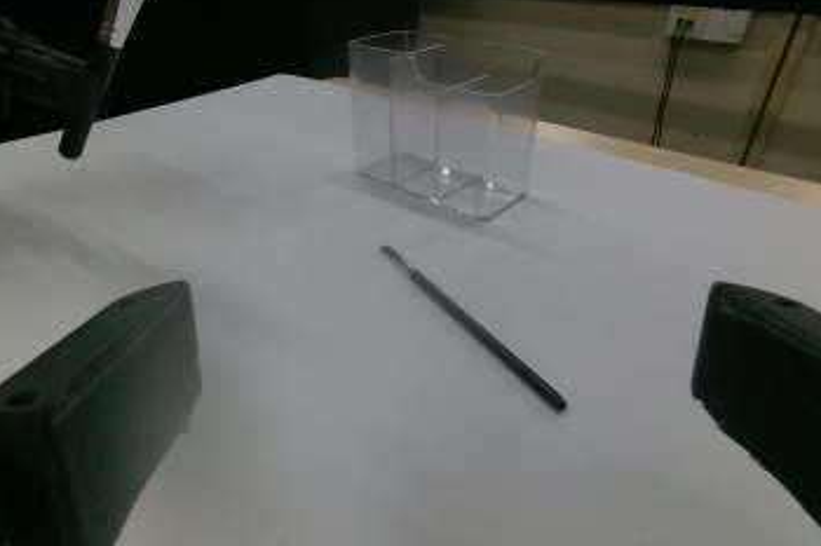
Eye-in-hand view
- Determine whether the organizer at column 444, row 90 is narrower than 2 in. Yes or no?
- No
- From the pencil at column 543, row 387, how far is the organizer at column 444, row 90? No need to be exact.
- 19 cm
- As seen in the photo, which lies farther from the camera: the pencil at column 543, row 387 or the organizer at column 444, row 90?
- The organizer
